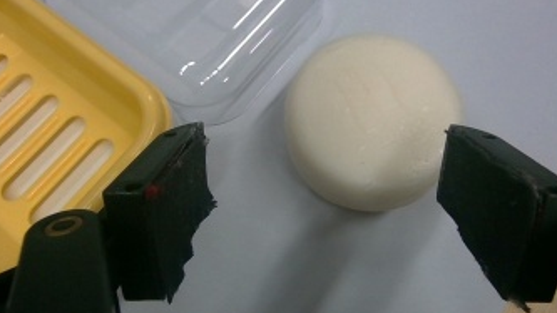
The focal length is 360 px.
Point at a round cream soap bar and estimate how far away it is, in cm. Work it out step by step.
Pixel: (373, 121)
Opposite edges: (335, 202), (401, 40)
Size in pixels = √((401 - 335)² + (202 - 40)²) = 175 px
Physical size ≈ 6.5 cm
Depth = focal length × physical size / size in pixels = 360 × 6.5 / 175 = 13.4 cm
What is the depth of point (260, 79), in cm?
17.3
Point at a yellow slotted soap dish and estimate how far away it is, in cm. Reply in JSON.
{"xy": [15, 129], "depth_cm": 15.6}
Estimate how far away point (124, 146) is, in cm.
15.2
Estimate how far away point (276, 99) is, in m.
0.169
